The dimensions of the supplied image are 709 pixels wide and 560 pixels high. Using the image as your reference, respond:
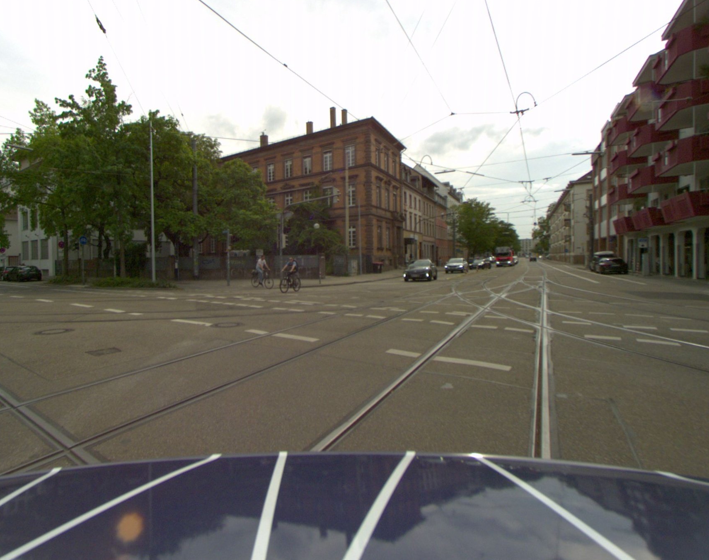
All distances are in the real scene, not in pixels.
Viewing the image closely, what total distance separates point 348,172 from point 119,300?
2431cm

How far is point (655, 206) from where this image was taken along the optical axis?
29.0 meters

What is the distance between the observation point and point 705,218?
25.0m

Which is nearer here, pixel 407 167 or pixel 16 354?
pixel 16 354

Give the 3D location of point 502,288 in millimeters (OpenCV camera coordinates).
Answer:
(6687, 338, 19651)

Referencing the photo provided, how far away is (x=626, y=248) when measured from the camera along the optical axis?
43.4 m

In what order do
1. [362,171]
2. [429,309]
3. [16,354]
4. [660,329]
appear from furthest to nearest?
[362,171], [429,309], [660,329], [16,354]

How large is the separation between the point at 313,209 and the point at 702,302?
2914cm

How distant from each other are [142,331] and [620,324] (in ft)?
35.7

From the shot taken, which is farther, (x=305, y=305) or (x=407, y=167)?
(x=407, y=167)

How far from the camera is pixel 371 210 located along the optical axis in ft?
126

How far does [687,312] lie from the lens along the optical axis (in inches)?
464

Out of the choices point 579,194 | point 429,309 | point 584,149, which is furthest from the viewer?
point 579,194

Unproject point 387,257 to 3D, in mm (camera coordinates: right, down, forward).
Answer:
(3098, -2489, 42944)

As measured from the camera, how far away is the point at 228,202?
84.3 ft

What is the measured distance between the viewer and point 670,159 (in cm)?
2388

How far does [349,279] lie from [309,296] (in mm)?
11763

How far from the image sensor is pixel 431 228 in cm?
6633

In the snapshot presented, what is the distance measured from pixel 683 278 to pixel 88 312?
32.1m

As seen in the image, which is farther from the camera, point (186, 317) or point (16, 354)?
point (186, 317)

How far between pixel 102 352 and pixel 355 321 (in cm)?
557

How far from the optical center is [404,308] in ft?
39.2

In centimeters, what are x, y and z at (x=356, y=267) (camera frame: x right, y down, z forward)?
(-14, -111, 3346)
